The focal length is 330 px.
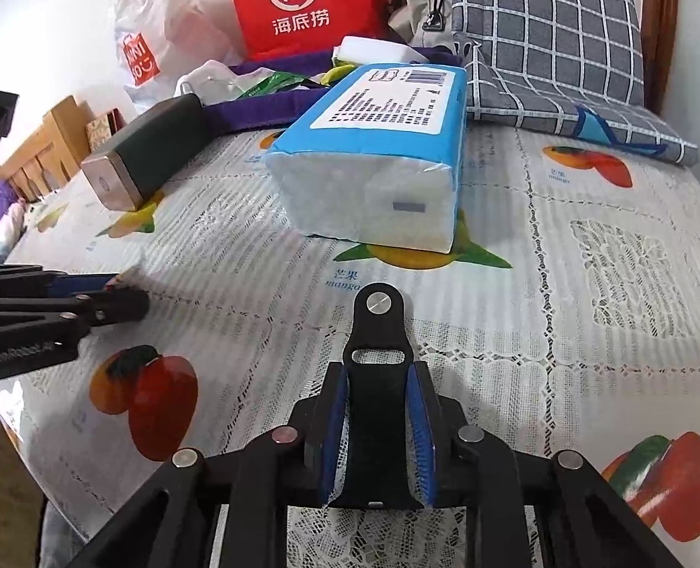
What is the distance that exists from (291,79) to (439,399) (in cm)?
41.2

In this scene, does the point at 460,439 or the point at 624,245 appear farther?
the point at 624,245

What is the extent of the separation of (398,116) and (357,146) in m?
0.03

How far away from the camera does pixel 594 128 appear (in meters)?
0.21

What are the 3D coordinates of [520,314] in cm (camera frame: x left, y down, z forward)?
(-7.6, 1.4, 13.2)

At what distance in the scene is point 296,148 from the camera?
0.14 meters

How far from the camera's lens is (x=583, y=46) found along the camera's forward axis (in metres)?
0.25

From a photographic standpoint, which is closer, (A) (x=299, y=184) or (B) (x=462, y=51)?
(A) (x=299, y=184)

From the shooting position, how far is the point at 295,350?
5.52 inches

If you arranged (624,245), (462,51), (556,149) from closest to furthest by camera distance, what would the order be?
1. (624,245)
2. (556,149)
3. (462,51)

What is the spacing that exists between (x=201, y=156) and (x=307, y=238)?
0.647 ft

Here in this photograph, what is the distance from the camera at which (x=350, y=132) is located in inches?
5.56

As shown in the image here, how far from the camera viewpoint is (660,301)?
11.9cm

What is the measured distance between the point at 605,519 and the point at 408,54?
331 millimetres

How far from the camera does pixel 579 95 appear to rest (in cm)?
27.3

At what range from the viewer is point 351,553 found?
8.6 centimetres

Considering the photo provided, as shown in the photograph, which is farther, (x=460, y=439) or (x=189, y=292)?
(x=189, y=292)

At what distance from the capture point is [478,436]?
7.2 centimetres

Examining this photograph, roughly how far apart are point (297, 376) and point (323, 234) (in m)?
0.08

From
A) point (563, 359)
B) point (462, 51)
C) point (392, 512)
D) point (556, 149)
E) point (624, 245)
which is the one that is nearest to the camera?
point (392, 512)

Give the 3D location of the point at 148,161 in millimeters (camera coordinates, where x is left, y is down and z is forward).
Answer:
(187, -111, 245)

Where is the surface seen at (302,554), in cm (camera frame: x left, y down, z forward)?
(1.9, 9.6, 8.7)

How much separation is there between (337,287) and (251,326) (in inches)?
1.81
